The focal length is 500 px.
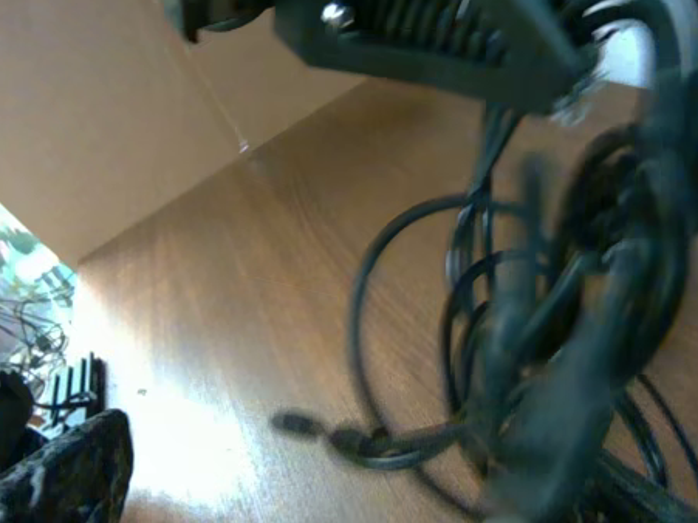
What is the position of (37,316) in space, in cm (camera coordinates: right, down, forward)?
(-158.1, 27.9, 249.0)

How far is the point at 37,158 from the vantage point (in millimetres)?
814

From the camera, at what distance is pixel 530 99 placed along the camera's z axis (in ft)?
0.381

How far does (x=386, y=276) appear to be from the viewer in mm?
546

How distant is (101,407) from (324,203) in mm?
385

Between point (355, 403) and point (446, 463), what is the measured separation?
10.0cm

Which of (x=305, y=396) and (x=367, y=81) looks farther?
(x=367, y=81)

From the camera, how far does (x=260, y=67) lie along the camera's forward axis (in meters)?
0.883

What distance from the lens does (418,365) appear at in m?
0.443

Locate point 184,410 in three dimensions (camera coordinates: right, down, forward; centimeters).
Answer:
(-17.2, 15.6, 52.1)

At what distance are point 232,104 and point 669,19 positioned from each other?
2.882 feet

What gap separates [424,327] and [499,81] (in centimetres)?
37.1

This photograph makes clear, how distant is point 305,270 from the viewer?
0.615 m

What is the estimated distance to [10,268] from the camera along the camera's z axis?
2.349 metres

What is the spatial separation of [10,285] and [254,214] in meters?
2.218

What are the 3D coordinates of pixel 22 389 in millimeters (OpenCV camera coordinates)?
(-294, 115, 441)

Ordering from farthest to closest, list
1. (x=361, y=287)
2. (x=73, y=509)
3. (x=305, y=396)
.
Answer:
(x=361, y=287)
(x=305, y=396)
(x=73, y=509)

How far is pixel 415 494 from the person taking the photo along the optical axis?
1.187ft

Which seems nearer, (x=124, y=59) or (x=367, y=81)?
(x=124, y=59)

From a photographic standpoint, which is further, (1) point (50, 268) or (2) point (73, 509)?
(1) point (50, 268)

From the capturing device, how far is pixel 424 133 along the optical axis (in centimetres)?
73.6

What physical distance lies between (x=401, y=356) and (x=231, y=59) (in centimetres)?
64.2

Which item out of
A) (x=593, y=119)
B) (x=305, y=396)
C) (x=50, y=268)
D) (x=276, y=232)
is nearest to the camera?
(x=305, y=396)
